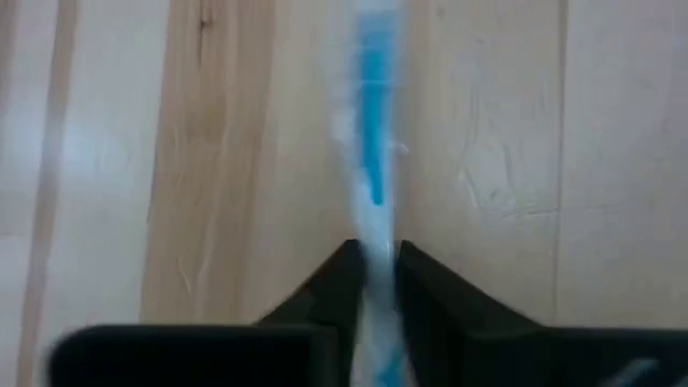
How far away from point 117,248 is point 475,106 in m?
0.125

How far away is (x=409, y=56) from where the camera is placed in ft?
0.352

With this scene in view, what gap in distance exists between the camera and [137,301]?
0.377ft

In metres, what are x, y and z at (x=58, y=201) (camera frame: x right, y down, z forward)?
(-0.099, 0.002, 0.120)

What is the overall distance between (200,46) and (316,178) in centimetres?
6.0

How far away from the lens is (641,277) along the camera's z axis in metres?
0.097

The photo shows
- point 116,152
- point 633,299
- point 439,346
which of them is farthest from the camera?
point 116,152

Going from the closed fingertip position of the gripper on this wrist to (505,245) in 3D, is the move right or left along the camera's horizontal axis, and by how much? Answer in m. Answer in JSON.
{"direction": "right", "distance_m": 0.037}

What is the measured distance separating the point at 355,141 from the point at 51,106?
10.9 centimetres

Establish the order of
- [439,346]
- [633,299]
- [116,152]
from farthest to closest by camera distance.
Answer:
[116,152] → [633,299] → [439,346]

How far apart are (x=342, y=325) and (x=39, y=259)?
12.1cm

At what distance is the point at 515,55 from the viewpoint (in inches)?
4.08

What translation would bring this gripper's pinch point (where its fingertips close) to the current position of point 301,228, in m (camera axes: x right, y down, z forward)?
(-0.024, -0.008, 0.000)

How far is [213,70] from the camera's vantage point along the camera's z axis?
11.5 cm

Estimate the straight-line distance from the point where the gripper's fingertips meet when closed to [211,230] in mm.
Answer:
54

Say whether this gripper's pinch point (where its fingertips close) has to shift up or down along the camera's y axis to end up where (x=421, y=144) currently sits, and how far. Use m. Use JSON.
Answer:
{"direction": "up", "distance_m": 0.034}

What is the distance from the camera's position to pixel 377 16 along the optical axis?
10.8 centimetres

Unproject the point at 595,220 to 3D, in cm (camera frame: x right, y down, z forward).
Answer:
(7.2, 0.8, 9.9)

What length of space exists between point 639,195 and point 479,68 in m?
0.058

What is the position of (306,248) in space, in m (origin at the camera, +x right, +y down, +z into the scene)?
(-0.012, 0.017, 0.109)

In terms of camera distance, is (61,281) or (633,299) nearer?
(633,299)

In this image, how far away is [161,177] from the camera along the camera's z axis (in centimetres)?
11.6

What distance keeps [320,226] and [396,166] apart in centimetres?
3.0

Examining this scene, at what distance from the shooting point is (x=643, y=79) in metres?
0.099

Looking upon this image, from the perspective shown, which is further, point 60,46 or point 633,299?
point 60,46

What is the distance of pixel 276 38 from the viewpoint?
0.113 m
